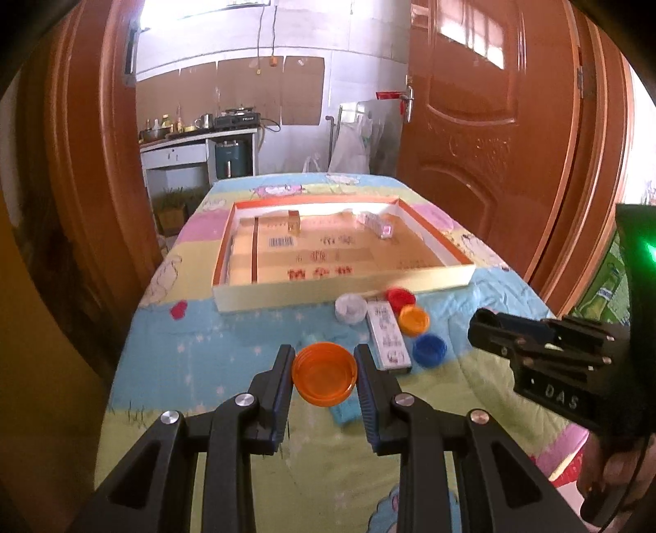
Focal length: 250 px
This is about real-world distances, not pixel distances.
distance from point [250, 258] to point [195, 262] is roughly 3.0 in
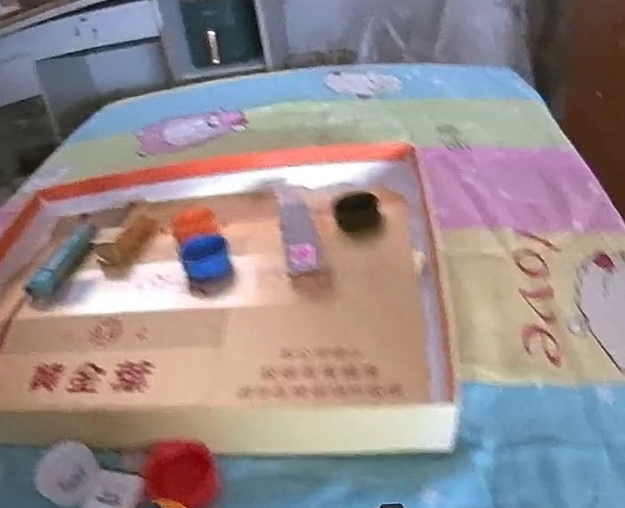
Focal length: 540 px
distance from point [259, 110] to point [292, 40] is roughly 63.2 in
